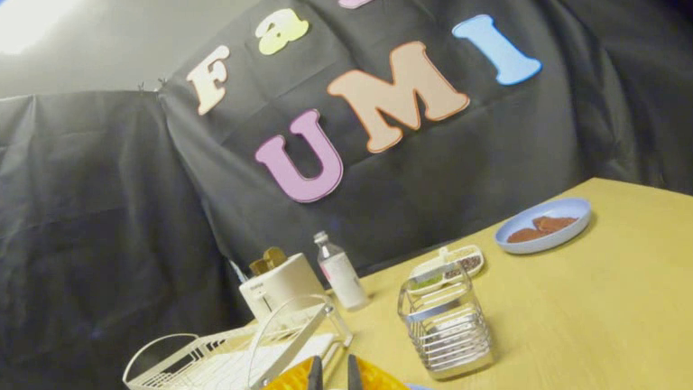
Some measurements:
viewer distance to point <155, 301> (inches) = 31.9
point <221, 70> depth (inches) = 43.9
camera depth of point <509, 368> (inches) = 7.7
